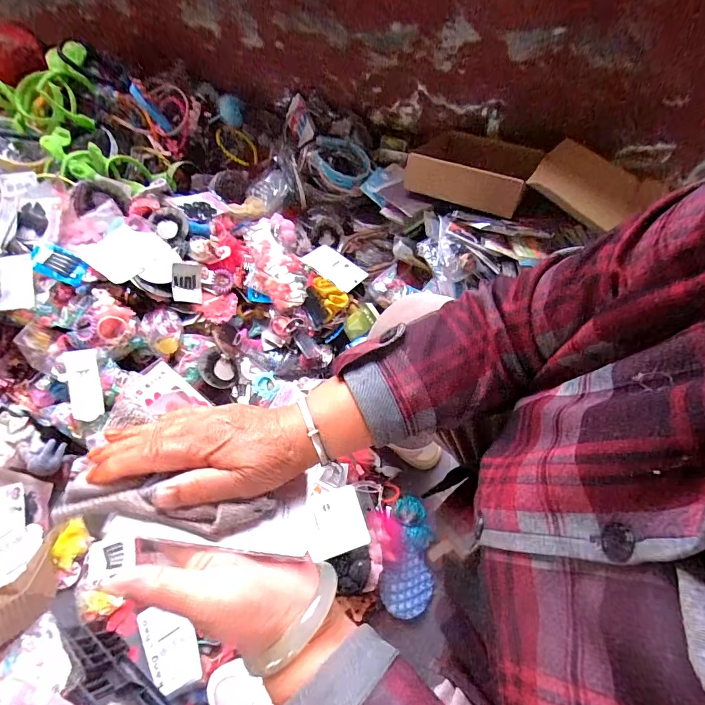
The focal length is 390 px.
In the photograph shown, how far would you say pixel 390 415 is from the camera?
308mm

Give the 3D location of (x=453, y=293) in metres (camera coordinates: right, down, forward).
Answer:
(0.253, -0.149, 0.974)

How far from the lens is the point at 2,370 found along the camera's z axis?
75.2cm

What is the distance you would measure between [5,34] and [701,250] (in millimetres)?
1863

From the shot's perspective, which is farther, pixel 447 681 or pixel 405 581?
pixel 405 581

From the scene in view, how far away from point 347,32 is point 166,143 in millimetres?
591

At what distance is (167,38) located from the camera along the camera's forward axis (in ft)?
4.162

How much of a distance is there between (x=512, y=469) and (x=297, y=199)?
3.313 ft

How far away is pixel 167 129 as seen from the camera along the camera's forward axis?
1.072 m

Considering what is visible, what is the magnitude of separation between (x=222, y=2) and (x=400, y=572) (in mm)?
1552

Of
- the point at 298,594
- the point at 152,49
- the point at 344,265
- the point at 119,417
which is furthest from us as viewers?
the point at 152,49

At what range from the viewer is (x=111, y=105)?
994 millimetres

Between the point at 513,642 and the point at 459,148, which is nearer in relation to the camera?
the point at 513,642

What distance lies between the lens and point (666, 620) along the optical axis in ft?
0.515

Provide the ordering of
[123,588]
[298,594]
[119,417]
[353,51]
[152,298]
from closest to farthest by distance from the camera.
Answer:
[123,588] < [298,594] < [119,417] < [152,298] < [353,51]

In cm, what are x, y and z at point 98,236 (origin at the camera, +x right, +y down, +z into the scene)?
(-54.2, -24.6, 82.7)

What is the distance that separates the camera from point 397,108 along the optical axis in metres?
1.202

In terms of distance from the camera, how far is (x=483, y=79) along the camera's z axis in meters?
1.210

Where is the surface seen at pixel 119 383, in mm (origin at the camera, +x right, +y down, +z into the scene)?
(-461, 61, 765)

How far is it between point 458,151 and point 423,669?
1280 millimetres

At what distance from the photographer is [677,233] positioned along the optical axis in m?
0.203

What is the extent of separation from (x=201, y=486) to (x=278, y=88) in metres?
1.437

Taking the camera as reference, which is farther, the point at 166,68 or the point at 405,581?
the point at 166,68
